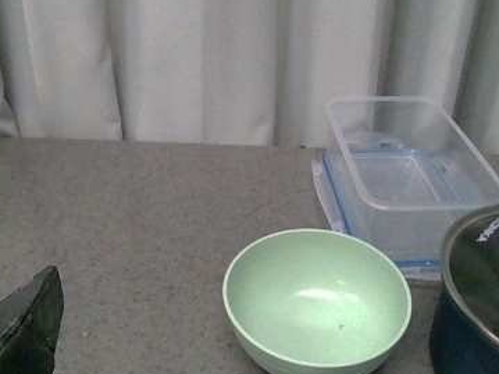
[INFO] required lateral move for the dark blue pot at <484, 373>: right
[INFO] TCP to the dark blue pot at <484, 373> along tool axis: 148 millimeters
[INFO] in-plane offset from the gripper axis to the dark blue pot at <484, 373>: 144 millimeters to the right / 213 millimeters down
